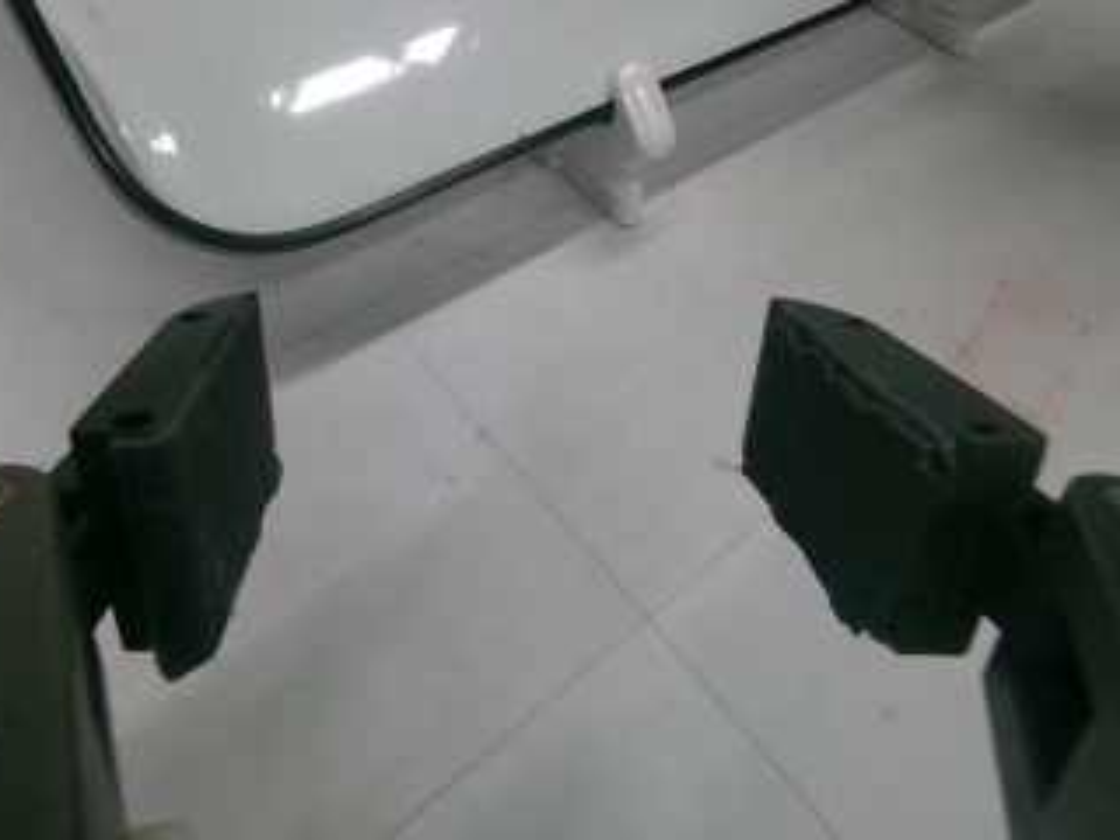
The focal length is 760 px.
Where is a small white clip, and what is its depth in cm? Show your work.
Location: (607, 152)
Edges: (586, 192), (666, 104)
Span in the image = sqrt((666 - 586)^2 + (192 - 104)^2) = 119 px
Actual span: about 3.0 cm
Depth = focal length * actual span / span in the image = 760 * 3.0 / 119 = 19.2 cm
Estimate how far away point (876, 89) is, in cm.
25.4
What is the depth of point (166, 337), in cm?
9.4
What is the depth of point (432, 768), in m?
0.126
